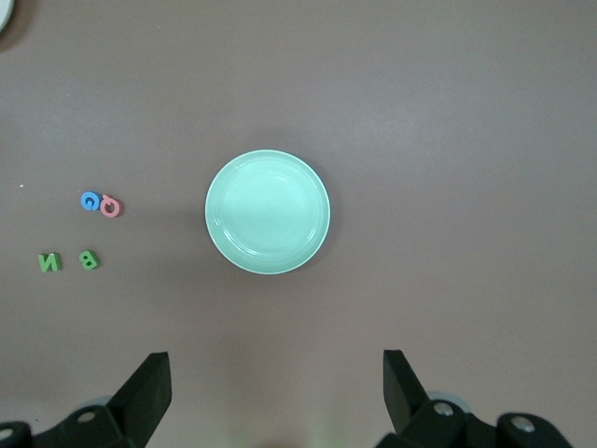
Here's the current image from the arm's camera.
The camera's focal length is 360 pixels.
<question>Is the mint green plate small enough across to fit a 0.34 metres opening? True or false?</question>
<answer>True</answer>
